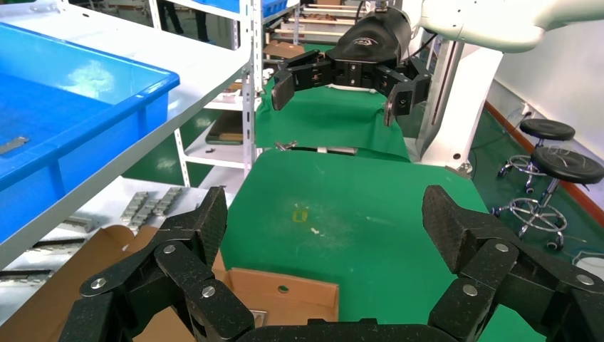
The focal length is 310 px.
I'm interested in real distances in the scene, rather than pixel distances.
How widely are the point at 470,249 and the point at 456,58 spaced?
1738 mm

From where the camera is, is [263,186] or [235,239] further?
[263,186]

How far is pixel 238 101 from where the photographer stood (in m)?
1.41

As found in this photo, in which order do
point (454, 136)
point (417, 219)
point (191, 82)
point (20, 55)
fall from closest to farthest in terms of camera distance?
point (20, 55) → point (191, 82) → point (417, 219) → point (454, 136)

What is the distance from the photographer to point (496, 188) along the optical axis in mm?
2184

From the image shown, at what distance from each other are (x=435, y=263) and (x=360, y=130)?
721 mm

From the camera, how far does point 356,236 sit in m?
0.63

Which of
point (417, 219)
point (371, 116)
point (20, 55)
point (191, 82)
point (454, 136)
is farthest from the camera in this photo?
point (454, 136)

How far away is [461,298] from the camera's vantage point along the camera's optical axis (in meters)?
0.08

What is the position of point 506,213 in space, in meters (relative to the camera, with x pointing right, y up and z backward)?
(1.310, -0.248, -1.975)

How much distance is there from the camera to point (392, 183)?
2.611ft

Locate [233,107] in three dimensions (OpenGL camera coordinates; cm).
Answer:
(-30.9, 30.4, -139.2)

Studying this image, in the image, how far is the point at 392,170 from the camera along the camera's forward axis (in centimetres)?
84.3

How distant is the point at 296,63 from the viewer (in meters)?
0.31

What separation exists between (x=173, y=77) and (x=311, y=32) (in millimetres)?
1929

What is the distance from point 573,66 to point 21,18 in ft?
10.24

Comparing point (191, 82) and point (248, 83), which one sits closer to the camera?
point (191, 82)

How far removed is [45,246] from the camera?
0.64m

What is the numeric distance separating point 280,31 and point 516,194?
6.529 ft

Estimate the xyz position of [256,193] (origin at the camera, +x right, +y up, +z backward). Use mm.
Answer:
(-108, -44, -729)

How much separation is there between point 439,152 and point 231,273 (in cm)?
171.7

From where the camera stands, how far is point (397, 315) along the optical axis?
491mm
